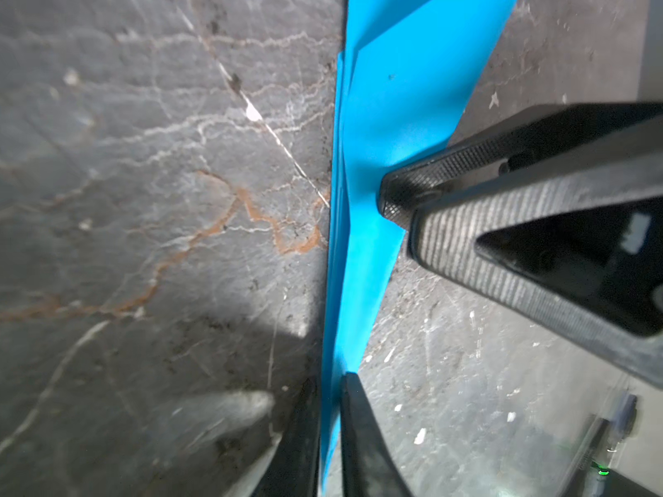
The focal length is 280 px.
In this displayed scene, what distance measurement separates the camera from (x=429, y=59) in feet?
0.332

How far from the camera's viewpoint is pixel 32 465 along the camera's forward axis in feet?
0.194

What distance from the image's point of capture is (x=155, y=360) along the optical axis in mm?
70

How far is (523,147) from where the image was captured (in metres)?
0.102

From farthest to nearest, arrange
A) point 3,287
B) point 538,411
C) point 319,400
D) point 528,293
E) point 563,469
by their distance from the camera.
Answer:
point 563,469 > point 538,411 > point 319,400 > point 528,293 > point 3,287

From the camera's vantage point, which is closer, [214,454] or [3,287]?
[3,287]

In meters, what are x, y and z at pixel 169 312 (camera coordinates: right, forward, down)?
(-0.041, 0.070, 0.015)

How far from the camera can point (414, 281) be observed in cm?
12.5

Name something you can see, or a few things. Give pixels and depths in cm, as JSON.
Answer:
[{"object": "blue paper", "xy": [390, 108], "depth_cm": 9.8}]

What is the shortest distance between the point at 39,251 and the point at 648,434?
2.867 ft

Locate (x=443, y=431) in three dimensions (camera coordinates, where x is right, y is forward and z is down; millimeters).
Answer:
(60, 154, 91)

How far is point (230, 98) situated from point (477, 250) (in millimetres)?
74

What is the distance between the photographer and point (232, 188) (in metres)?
0.075

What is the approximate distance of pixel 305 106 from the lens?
85 mm

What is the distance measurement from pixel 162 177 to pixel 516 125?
0.117 meters

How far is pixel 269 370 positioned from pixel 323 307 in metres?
0.025

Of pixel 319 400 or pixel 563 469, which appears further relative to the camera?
pixel 563 469

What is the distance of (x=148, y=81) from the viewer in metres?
0.061
